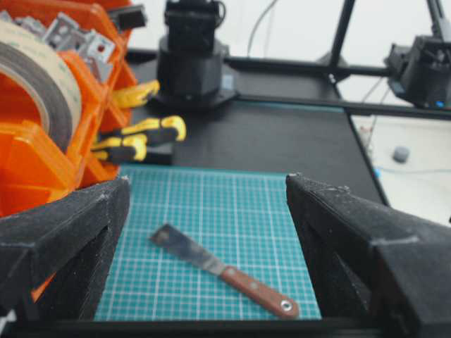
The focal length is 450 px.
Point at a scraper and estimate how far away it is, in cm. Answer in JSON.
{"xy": [223, 271], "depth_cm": 56.5}
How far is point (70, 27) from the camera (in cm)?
43.2
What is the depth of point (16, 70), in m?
0.309
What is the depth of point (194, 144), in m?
0.826
